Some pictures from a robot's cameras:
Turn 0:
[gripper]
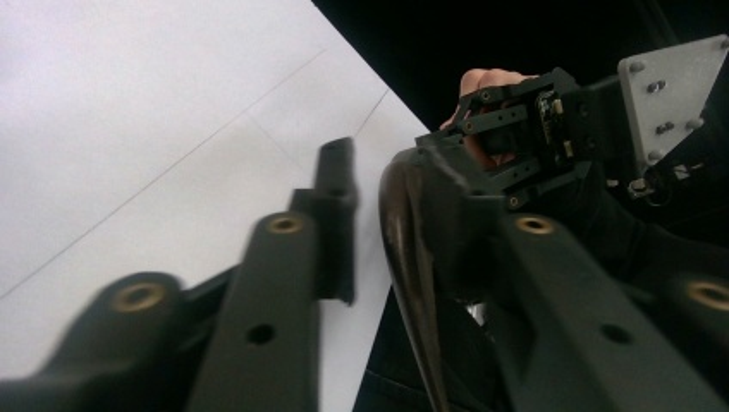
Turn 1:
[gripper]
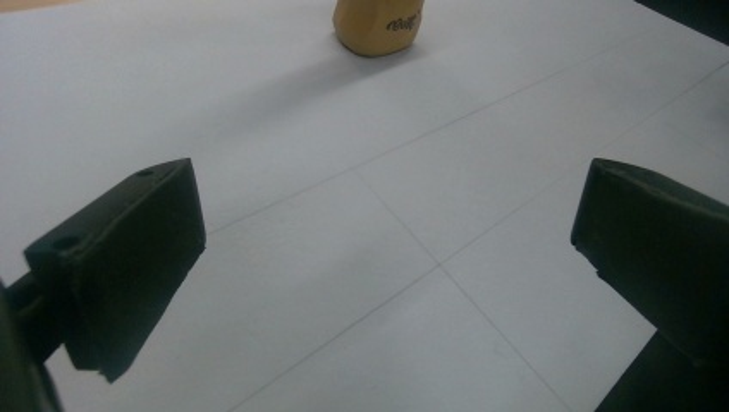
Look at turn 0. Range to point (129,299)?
6.2 cm

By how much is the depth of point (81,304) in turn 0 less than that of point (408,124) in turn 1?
12.4 cm

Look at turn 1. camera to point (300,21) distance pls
38.1 cm

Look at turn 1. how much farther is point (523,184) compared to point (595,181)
20.2 cm

